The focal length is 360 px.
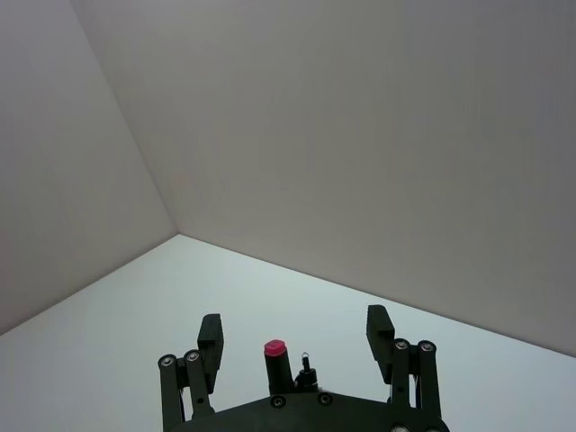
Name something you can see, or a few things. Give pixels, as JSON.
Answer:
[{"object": "short red-tipped stub", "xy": [274, 349]}]

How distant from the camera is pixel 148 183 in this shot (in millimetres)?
825

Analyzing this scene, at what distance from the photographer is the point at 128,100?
28.68 inches

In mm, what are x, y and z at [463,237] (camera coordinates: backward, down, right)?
(-352, 21, 177)

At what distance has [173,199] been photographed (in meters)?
0.823

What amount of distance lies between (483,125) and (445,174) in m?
0.058

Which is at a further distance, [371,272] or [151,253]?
[151,253]

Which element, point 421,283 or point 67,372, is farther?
point 67,372

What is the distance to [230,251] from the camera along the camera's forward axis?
0.708m

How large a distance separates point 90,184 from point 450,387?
71.7 centimetres

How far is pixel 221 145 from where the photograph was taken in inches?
22.38

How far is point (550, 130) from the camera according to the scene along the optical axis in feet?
0.850

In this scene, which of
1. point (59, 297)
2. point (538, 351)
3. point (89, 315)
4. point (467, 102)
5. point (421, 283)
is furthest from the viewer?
point (59, 297)

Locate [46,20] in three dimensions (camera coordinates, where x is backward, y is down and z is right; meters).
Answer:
(-0.629, -0.352, -0.429)

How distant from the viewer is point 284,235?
57.3cm

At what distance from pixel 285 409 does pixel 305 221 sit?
417mm

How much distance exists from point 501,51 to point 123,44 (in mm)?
608

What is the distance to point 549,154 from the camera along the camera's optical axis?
26.6 cm
